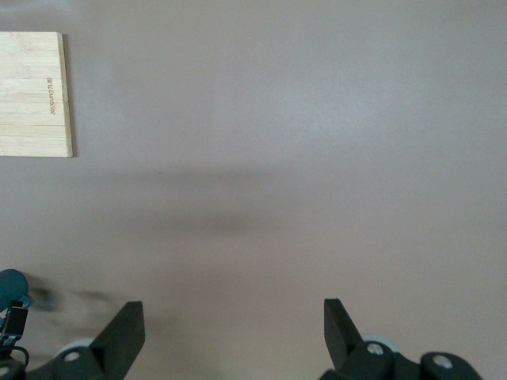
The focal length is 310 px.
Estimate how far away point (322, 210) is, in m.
0.606
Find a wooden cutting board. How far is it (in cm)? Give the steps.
Location: (34, 100)
Endpoints: (36, 32), (36, 156)
Size in the image = 156 - 32 = 124 px
Physical size: about 23.2 cm
Depth = focal length * physical size / size in the image = 310 * 23.2 / 124 = 58.0 cm
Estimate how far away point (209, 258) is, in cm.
64.4
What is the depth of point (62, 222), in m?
0.654
